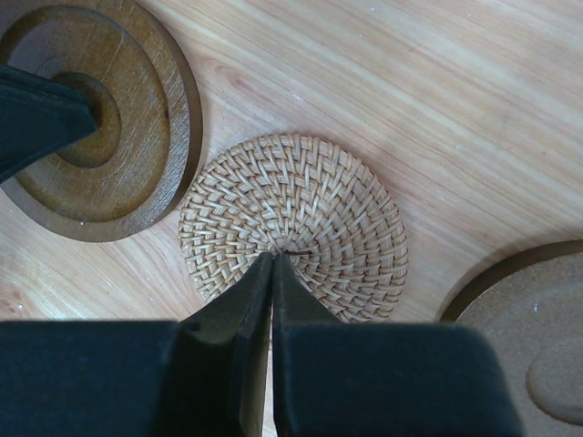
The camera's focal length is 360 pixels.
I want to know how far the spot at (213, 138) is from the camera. 0.149 meters
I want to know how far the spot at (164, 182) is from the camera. 0.150 meters
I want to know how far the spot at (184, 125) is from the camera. 0.141 meters
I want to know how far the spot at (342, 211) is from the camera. 0.138 meters
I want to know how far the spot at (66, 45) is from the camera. 0.144 meters
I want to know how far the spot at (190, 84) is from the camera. 0.141 meters
